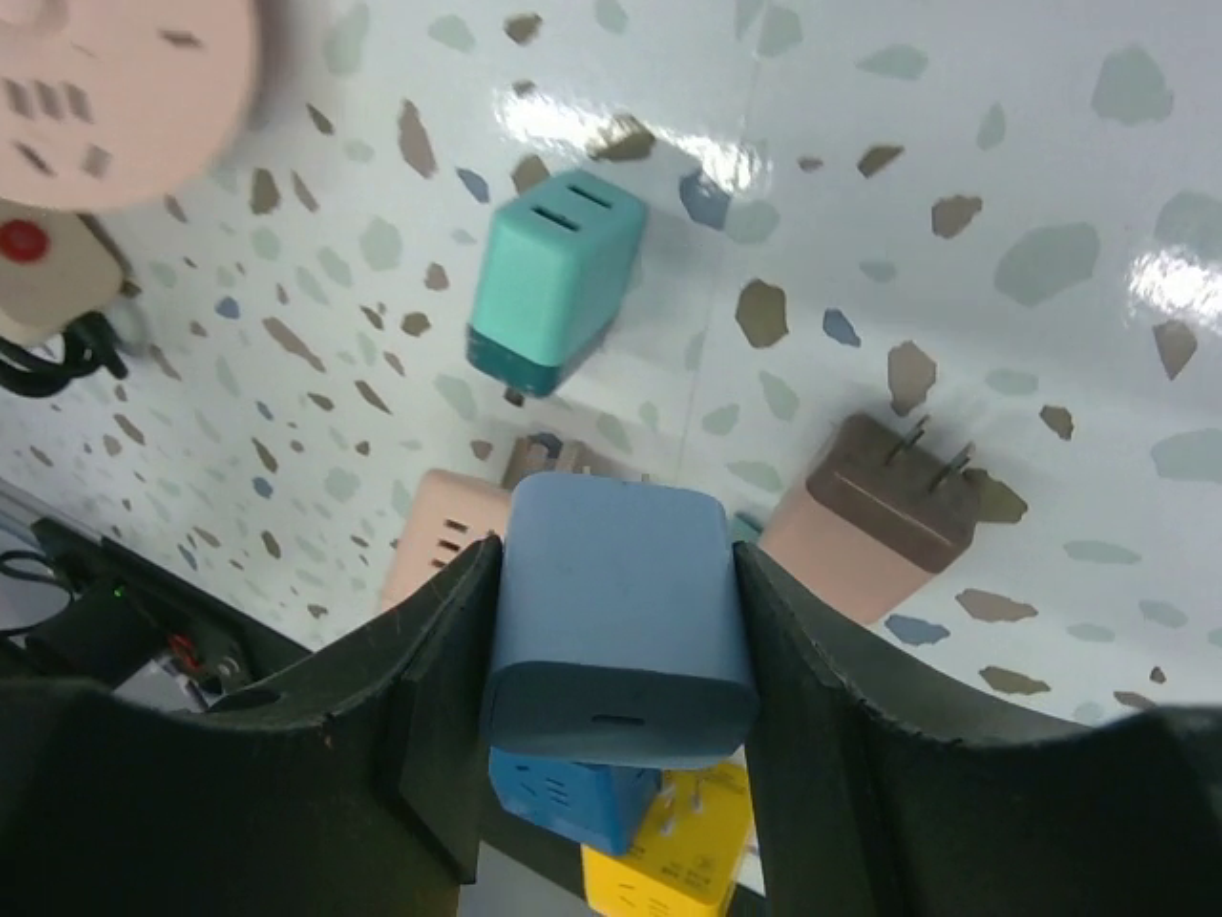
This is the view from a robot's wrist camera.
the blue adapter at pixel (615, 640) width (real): 4 centimetres
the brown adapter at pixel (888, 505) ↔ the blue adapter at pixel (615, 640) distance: 10 centimetres
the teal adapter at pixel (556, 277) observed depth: 17 centimetres
